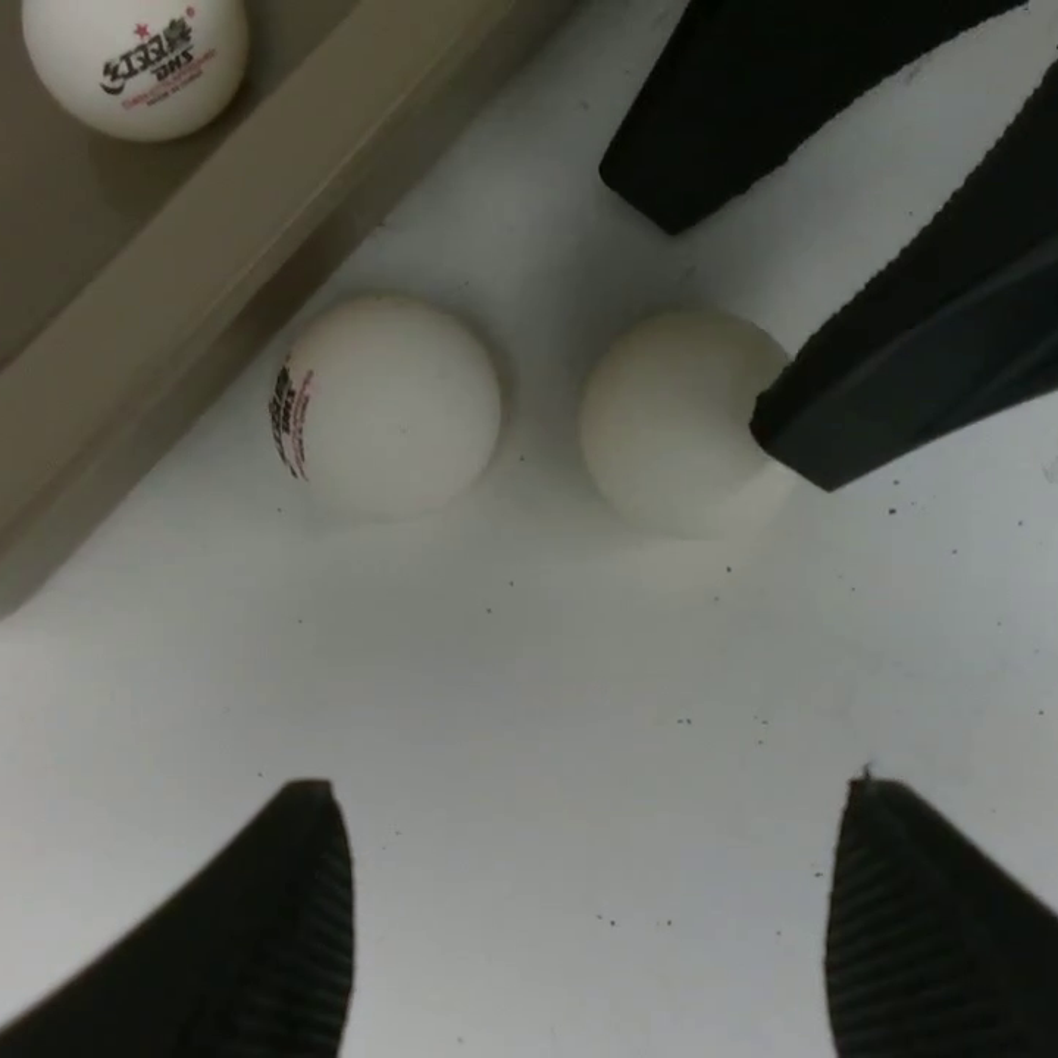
The span of the ball at [390, 398] from edge to edge is 39 mm.
